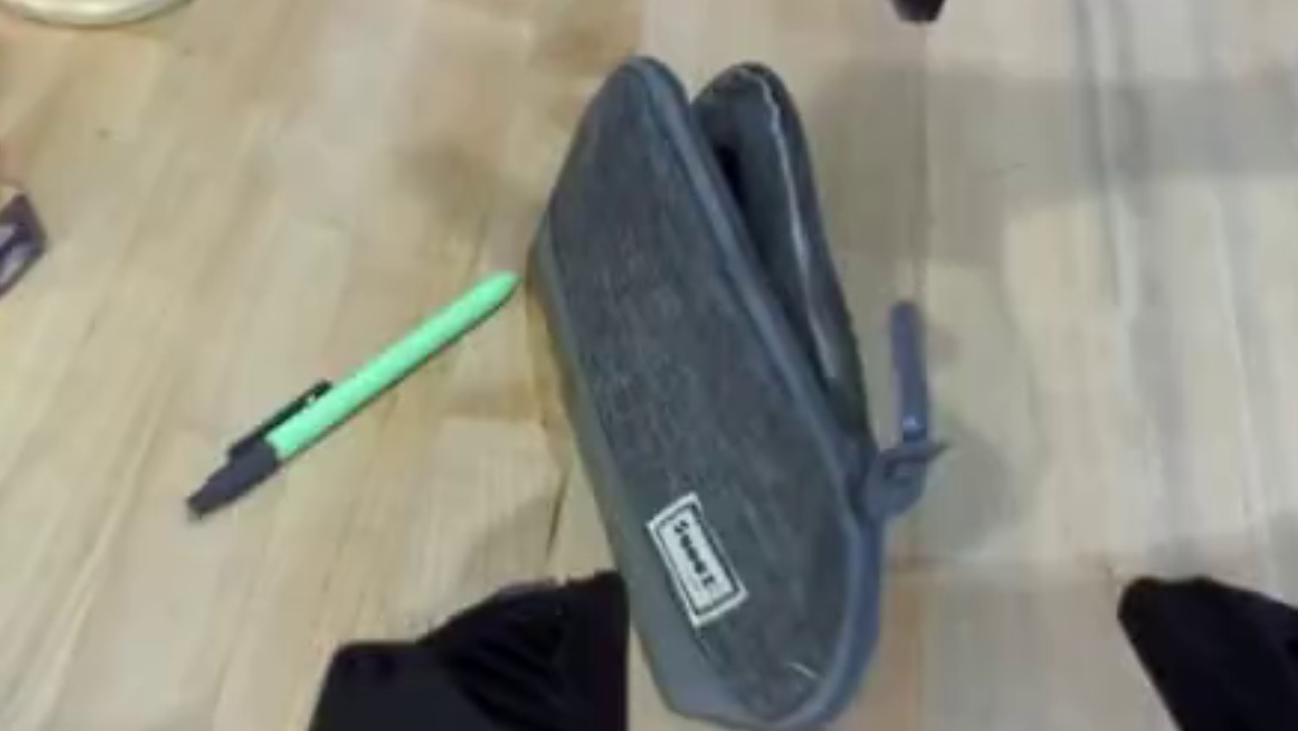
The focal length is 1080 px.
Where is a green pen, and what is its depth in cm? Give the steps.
Position in the image: (262, 453)
Edge pixels: (191, 506), (511, 274)
Size in the image = sqrt((511 - 191)^2 + (506 - 274)^2) = 395 px
True size ≈ 14.2 cm
Depth = focal length * true size / size in the image = 1080 * 14.2 / 395 = 38.8 cm
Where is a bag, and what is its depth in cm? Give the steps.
Position in the image: (749, 488)
Edge pixels: (649, 61), (845, 706)
Size in the image = sqrt((845 - 649)^2 + (706 - 61)^2) = 674 px
True size ≈ 20.9 cm
Depth = focal length * true size / size in the image = 1080 * 20.9 / 674 = 33.5 cm
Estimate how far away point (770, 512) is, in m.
0.31
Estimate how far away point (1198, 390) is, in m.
0.46
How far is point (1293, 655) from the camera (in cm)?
18.3
